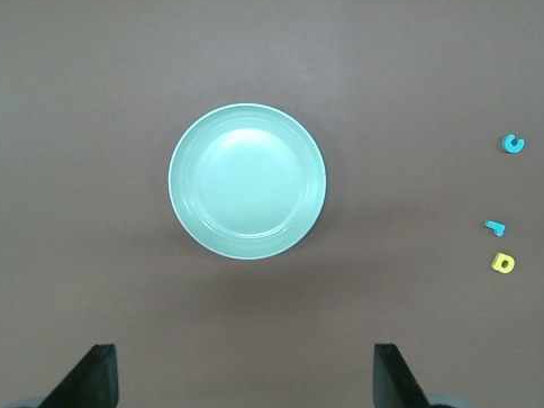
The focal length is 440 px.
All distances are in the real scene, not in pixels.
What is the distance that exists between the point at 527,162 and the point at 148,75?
507 mm

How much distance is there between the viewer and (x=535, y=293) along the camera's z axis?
596 mm

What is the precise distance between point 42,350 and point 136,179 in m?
0.28

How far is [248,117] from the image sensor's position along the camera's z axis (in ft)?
1.79

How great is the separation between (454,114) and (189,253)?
39.4 centimetres

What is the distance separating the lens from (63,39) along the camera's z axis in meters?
0.55

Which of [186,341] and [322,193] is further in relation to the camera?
[186,341]

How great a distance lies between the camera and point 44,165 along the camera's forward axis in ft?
1.87

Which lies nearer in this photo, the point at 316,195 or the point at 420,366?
the point at 316,195

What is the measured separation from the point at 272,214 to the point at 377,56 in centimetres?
24.2

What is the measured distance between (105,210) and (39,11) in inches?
10.43

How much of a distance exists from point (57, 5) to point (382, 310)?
583 mm

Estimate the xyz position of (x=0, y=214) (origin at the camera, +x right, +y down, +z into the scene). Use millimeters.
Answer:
(-364, 13, 581)

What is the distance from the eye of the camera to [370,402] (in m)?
0.62

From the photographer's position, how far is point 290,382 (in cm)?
61.8

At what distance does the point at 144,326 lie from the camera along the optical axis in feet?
1.99

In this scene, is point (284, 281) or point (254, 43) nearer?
point (254, 43)

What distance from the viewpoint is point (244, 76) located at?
552mm

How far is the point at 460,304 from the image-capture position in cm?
59.9

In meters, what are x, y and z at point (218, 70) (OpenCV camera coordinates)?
(-0.068, -0.171, 0.550)

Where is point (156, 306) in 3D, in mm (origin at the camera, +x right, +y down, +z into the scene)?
(-158, 140, 601)
